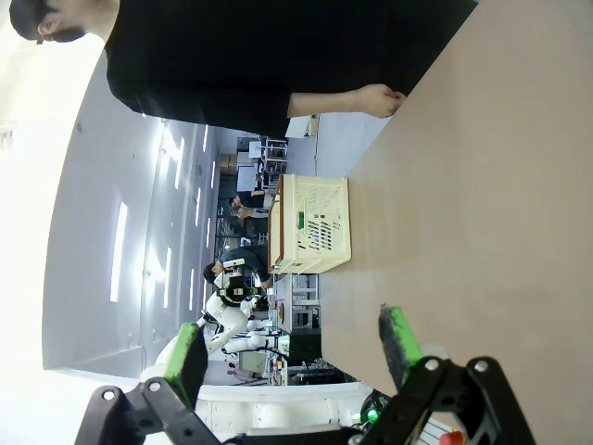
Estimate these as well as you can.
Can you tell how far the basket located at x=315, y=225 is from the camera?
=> It's 33.4 inches away.
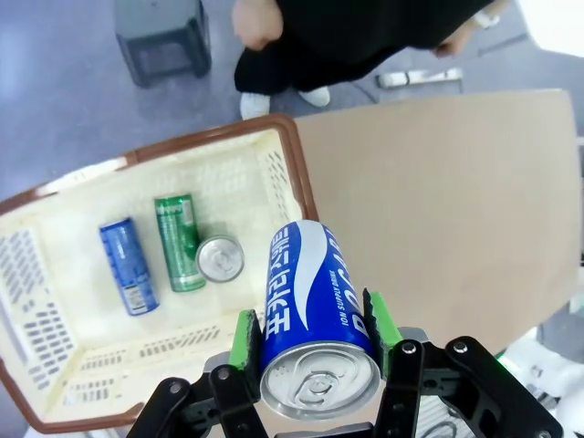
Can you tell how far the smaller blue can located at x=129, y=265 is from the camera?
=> It's 15.5 inches away.
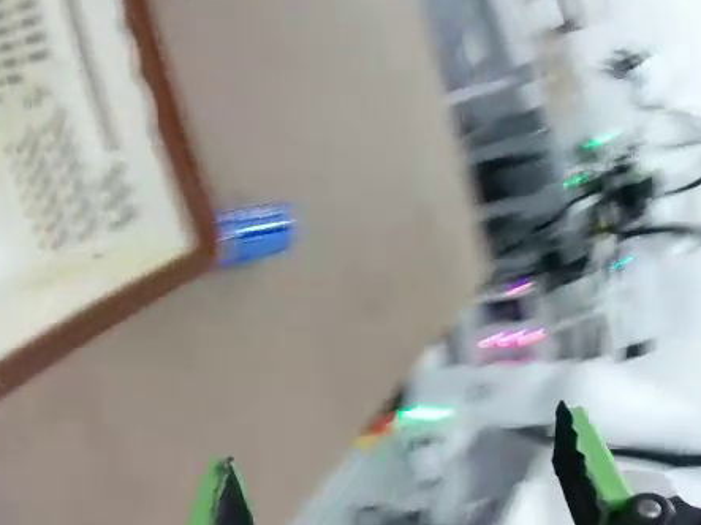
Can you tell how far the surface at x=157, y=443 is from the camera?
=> It's 18.2 inches away.
